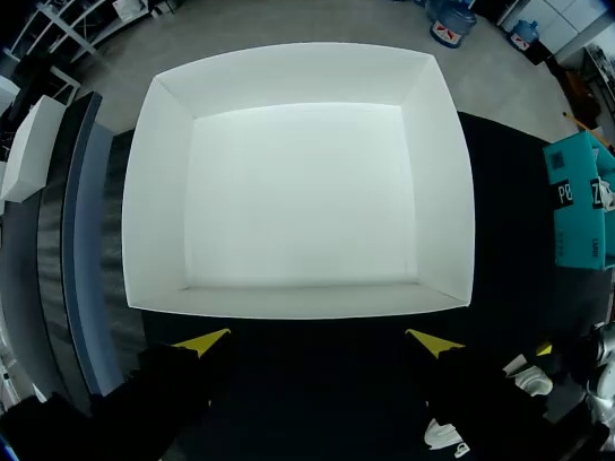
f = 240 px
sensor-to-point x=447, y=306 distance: 19.9 centimetres
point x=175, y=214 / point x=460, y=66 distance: 53.2 centimetres
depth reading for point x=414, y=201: 34.2 centimetres
